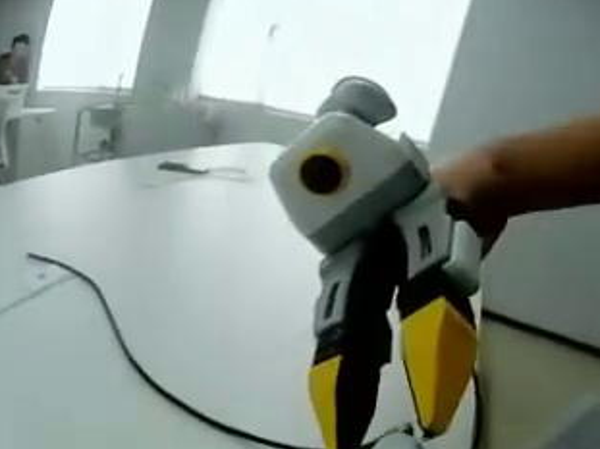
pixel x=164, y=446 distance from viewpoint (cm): 30
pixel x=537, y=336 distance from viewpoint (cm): 224
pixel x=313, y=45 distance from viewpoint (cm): 251
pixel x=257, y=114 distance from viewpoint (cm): 275
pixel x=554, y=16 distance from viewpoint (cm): 178
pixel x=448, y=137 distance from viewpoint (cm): 222
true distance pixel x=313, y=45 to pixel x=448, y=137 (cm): 107
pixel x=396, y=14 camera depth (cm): 224
